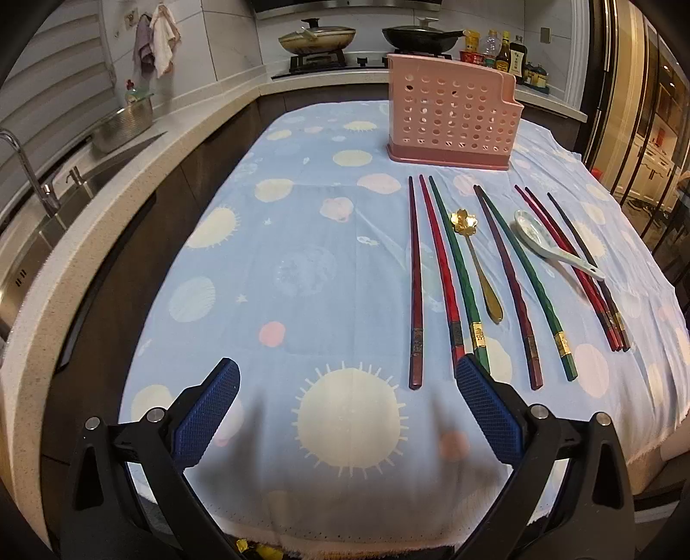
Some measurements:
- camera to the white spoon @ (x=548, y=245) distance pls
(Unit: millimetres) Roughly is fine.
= 210
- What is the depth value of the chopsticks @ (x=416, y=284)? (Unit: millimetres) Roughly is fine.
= 198
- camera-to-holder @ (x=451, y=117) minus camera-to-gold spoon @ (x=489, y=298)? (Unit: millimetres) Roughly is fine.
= 83
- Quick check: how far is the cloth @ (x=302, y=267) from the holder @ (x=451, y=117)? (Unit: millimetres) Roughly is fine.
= 259
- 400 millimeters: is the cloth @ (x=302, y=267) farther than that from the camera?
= No
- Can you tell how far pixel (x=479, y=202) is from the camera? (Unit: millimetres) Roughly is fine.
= 263
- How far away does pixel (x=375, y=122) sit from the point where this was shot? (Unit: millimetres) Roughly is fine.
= 427
